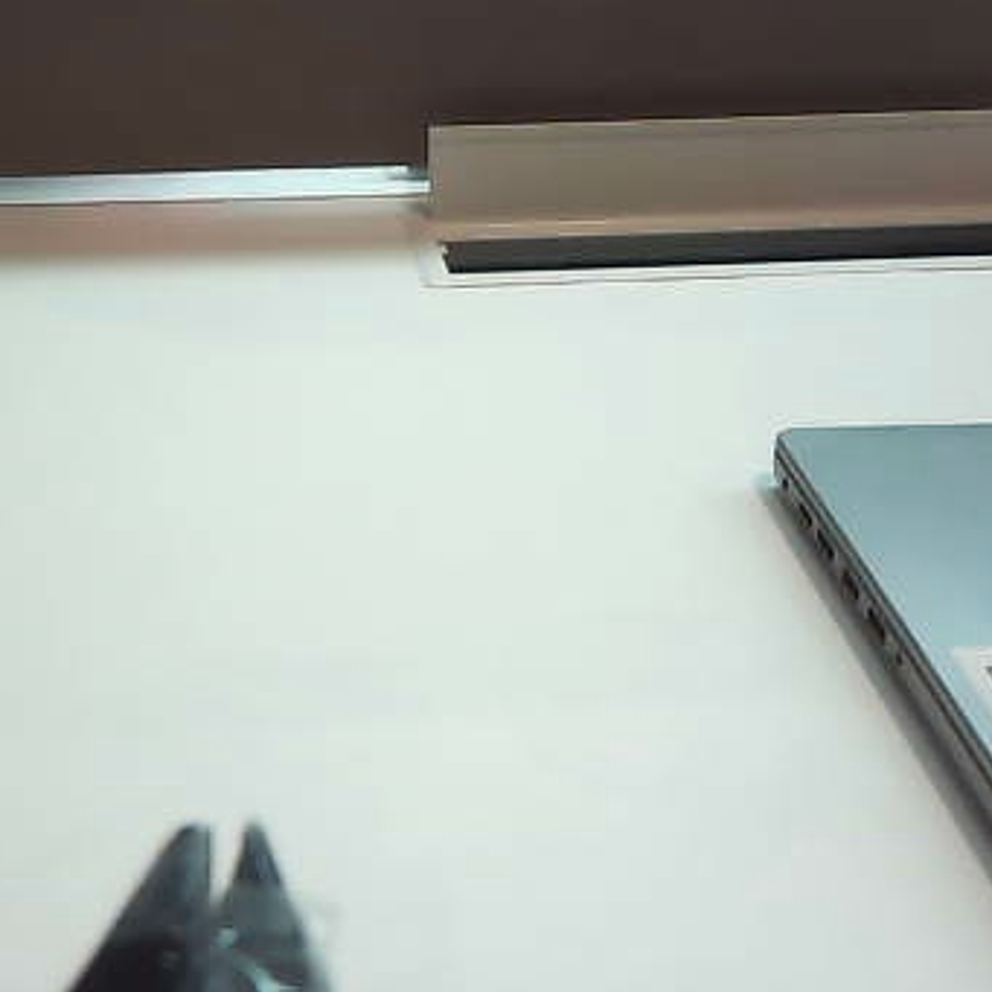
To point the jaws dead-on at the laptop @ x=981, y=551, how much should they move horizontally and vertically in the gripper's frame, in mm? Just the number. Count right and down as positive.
203, 176
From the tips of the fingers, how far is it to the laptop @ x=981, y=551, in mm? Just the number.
379
